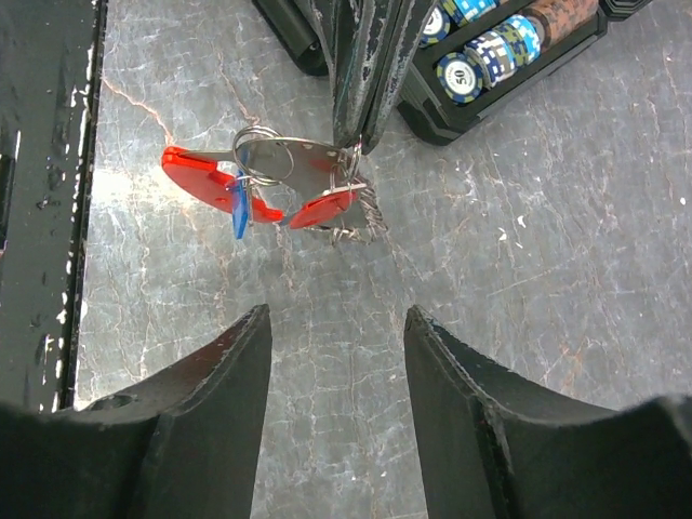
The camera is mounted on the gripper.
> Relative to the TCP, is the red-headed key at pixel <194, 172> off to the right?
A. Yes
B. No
B
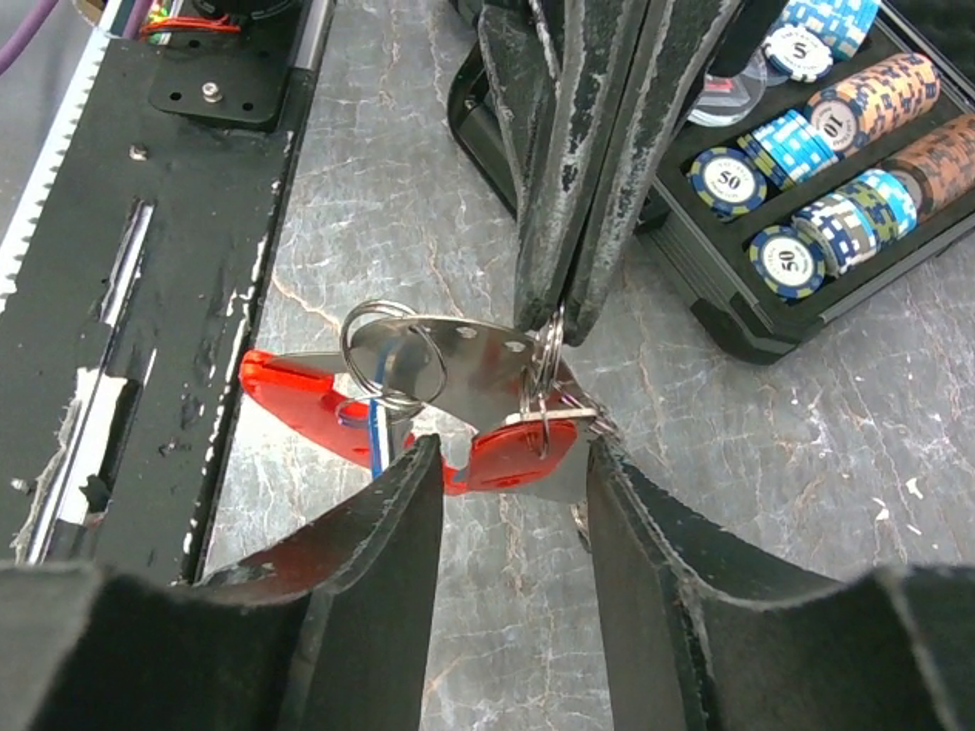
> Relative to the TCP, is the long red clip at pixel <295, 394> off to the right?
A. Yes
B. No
B
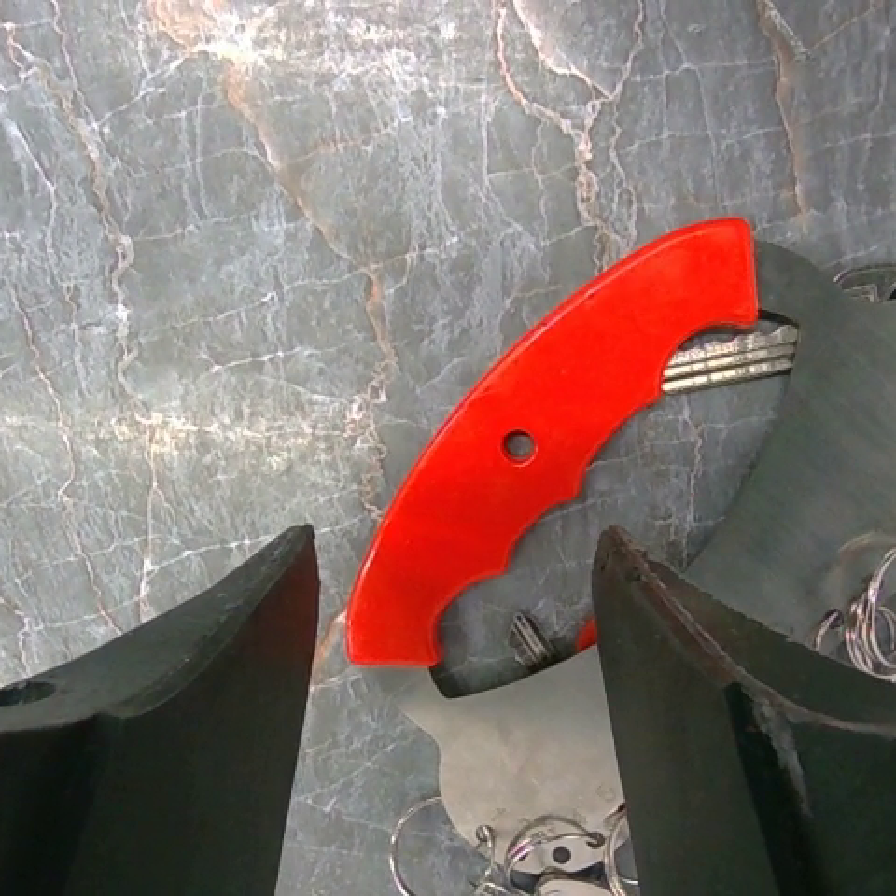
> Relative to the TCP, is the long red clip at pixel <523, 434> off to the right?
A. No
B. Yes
B
